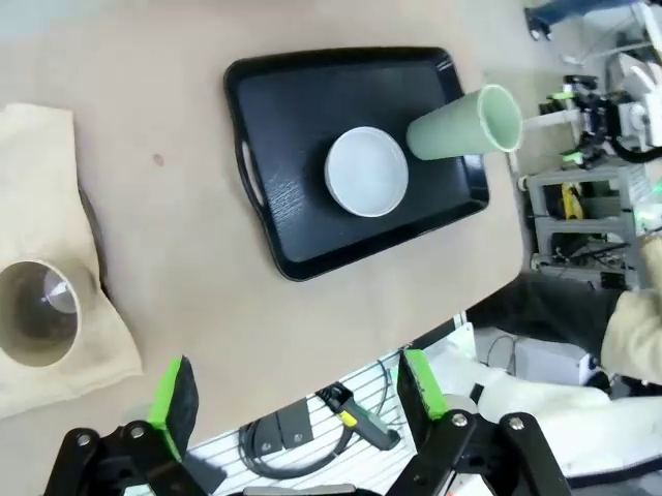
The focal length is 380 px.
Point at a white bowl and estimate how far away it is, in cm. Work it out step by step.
Location: (364, 171)
Endpoints: (335, 140), (398, 203)
Size in pixels = sqrt((398 - 335)^2 + (203 - 140)^2) = 89 px
Real size: about 11.5 cm
Depth = focal length * real size / size in pixels = 380 * 11.5 / 89 = 49.1 cm
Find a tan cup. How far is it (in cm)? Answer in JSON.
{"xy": [36, 313], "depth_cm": 30.5}
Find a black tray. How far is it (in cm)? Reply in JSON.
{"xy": [301, 115], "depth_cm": 47.2}
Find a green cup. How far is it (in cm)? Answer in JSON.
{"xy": [460, 124], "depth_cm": 42.1}
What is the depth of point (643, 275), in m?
1.443
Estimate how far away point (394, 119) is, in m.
0.533
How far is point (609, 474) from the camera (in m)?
0.356
